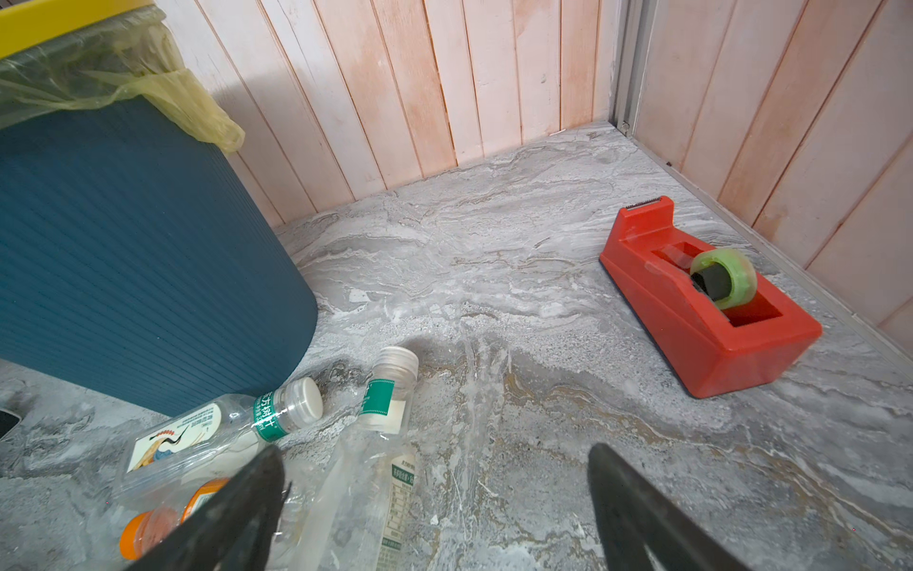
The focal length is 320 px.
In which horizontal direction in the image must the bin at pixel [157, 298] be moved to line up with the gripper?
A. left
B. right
B. right
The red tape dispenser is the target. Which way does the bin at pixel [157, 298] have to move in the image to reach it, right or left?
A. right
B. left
A. right
